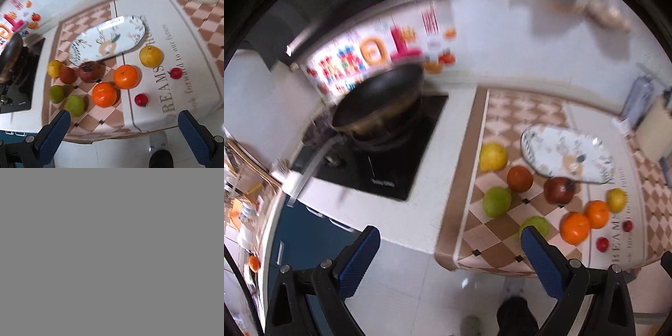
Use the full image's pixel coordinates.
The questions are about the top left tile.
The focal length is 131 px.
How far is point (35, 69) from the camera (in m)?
0.49
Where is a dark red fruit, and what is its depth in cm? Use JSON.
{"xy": [91, 71], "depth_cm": 32.7}
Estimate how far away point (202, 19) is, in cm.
32.9
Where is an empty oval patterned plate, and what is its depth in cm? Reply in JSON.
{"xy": [108, 40], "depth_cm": 39.9}
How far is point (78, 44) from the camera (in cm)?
43.5
